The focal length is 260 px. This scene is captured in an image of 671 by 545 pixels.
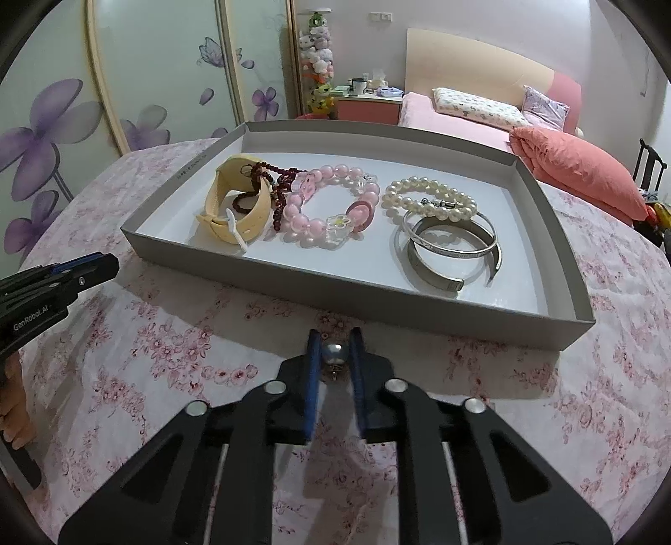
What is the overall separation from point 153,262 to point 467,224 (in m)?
0.241

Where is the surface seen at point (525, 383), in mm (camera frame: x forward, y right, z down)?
(103, 104, 61)

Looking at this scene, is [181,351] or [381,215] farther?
[381,215]

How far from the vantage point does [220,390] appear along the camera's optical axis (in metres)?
0.112

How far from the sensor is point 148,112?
2.252 ft

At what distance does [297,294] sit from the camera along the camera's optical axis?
0.133m

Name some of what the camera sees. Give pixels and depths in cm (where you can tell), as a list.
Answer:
- pearl bracelet (428, 199)
- tray (352, 289): 11.4 cm
- yellow watch (235, 206)
- pink bead bracelet (331, 206)

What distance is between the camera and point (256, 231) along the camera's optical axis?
174 mm

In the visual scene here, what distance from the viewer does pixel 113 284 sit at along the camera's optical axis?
159 millimetres

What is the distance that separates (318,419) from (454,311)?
78mm

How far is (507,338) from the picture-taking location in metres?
0.112

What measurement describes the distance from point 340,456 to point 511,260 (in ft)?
0.548

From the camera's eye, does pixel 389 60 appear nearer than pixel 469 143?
No

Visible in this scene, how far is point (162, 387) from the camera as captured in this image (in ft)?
0.363

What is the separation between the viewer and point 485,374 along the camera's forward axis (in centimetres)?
11.1

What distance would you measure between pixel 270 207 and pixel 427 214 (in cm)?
11.2

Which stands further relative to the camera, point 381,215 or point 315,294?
point 381,215

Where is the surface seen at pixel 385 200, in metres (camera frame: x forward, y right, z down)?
(0.196, 0.040, -0.057)
